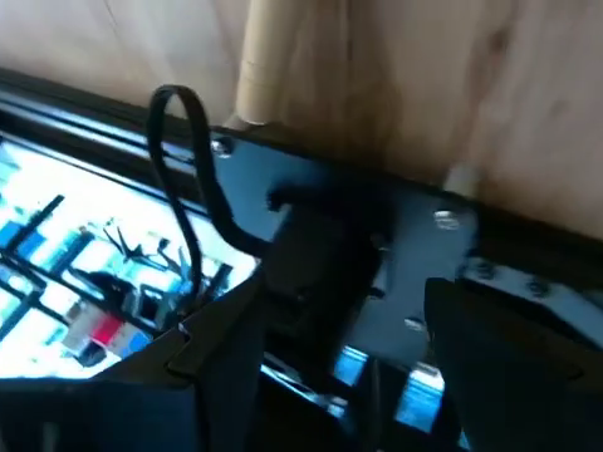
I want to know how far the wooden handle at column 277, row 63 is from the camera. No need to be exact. 14 centimetres
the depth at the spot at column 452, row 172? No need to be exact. 16 centimetres
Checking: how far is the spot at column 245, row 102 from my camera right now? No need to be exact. 15 centimetres
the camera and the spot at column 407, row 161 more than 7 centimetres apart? yes
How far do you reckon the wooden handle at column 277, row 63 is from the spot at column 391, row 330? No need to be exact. 19 centimetres
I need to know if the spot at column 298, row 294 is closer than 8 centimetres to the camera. no
